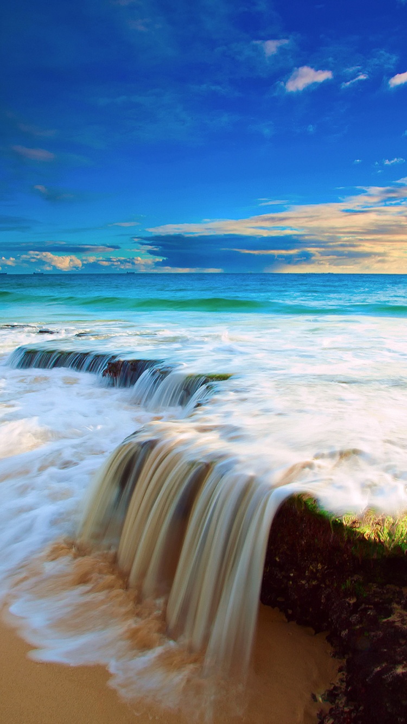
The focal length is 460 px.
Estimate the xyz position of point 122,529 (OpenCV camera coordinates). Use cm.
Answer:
(-59, 123, 334)

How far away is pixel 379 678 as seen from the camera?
190cm

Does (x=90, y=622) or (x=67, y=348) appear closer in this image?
(x=90, y=622)

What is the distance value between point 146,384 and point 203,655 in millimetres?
5055

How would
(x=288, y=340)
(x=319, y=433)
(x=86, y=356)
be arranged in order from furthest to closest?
(x=288, y=340)
(x=86, y=356)
(x=319, y=433)

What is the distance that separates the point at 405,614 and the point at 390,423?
2.13m

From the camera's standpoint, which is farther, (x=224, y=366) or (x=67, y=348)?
(x=67, y=348)

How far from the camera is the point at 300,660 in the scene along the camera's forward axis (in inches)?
89.4

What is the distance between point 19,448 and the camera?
527 centimetres

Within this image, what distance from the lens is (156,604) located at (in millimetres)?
2758

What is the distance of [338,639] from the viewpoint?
88.3 inches

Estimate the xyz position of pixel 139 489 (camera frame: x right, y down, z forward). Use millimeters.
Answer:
(-468, 937, 3342)

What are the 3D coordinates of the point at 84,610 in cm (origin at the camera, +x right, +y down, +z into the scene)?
(-72, 150, 275)

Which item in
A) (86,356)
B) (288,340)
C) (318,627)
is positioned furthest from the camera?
(288,340)

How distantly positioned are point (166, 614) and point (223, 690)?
0.60 metres

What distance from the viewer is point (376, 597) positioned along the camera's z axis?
2.19 meters

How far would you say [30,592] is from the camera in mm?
2926

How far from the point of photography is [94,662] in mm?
2369

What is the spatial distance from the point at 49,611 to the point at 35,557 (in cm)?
63

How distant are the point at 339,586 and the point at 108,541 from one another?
69.1 inches

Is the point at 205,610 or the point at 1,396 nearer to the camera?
the point at 205,610

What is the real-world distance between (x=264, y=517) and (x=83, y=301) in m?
32.0

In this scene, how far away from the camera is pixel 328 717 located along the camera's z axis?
1967mm
